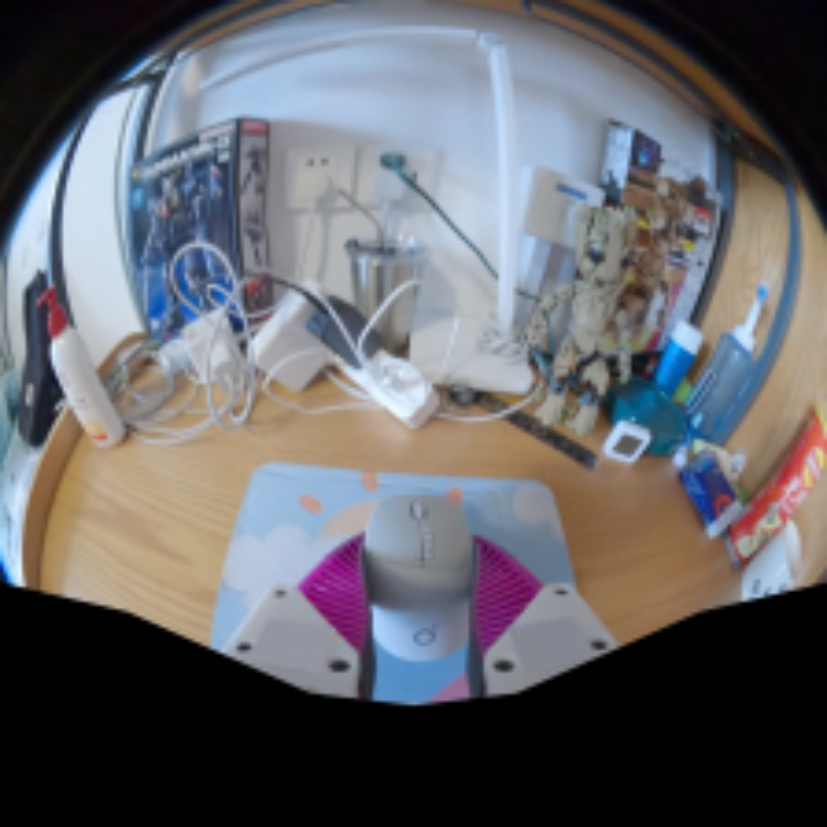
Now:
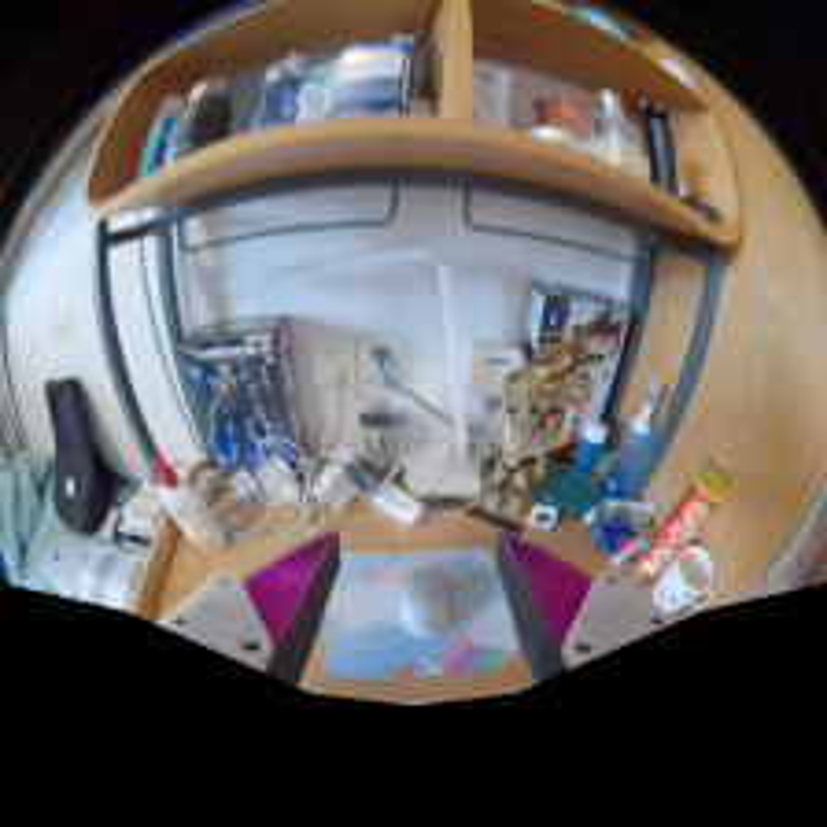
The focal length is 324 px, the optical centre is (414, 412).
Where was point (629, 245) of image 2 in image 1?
[707, 141]
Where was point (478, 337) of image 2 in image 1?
[540, 164]
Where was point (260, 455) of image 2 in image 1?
[197, 310]
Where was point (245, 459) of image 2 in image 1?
[180, 320]
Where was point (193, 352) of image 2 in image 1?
[141, 172]
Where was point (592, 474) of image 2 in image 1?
[675, 401]
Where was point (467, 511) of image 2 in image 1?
[507, 416]
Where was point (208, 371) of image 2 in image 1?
[151, 192]
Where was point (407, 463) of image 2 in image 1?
[415, 331]
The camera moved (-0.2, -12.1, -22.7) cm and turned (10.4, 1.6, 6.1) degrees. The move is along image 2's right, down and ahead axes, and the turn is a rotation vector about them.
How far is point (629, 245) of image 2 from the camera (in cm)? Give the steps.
Match in image 1: (707, 141)
Lens distortion: too large to triangulate
Depth ~ 45.4 cm
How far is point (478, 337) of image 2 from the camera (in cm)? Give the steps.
Match in image 1: (540, 164)
Lens distortion: too large to triangulate
Depth ~ 55.5 cm
